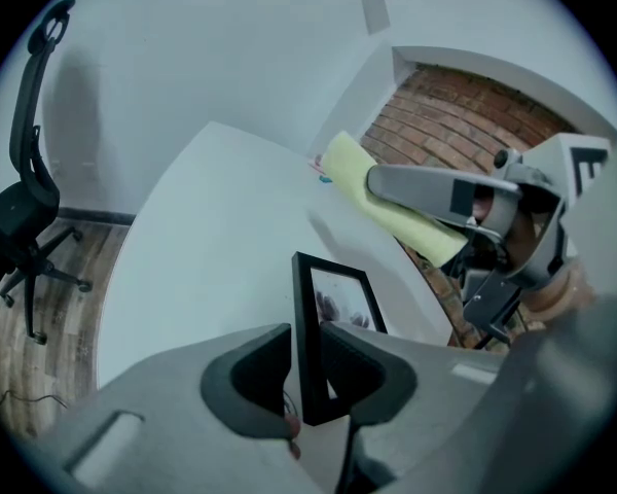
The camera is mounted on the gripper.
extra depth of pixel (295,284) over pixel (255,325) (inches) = 1.5
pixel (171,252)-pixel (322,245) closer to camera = pixel (171,252)
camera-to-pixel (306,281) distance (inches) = 5.7
